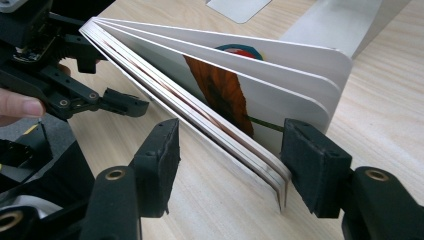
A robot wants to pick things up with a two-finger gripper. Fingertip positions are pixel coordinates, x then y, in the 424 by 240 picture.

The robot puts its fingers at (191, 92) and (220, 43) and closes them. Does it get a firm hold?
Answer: Yes

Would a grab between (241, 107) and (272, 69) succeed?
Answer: No

